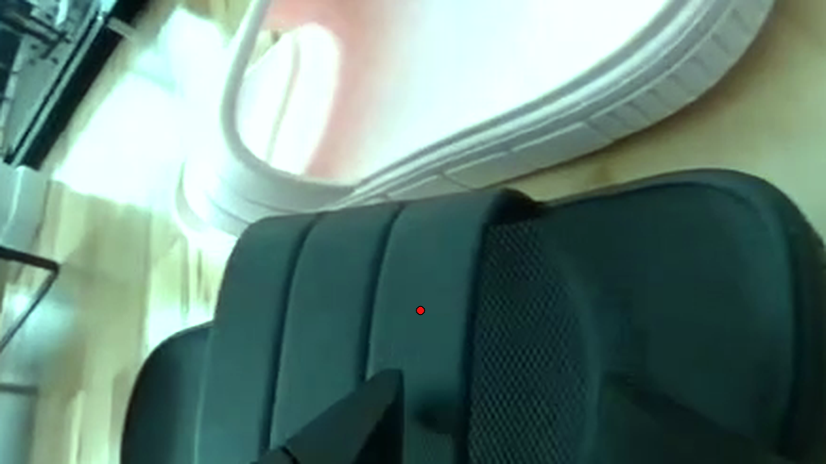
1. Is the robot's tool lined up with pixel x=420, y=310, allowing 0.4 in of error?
No
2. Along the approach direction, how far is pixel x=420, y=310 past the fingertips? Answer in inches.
0.5
